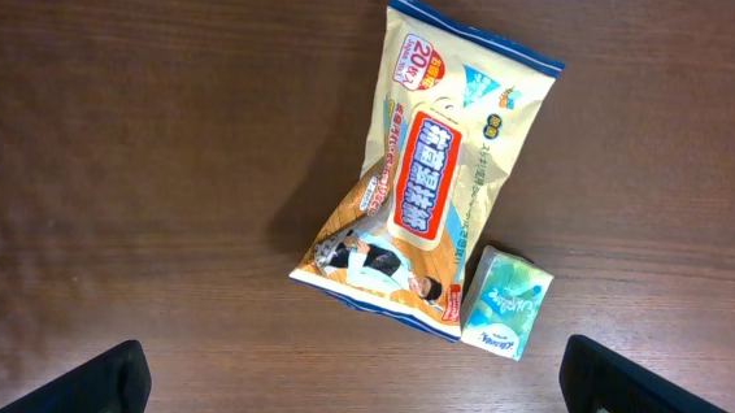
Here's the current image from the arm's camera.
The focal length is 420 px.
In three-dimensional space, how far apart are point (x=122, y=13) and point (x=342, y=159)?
roughly 0.192m

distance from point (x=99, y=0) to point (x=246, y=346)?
roughly 0.280m

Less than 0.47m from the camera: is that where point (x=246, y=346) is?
yes

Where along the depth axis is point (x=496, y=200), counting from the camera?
roughly 0.343m

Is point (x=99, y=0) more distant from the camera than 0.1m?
yes

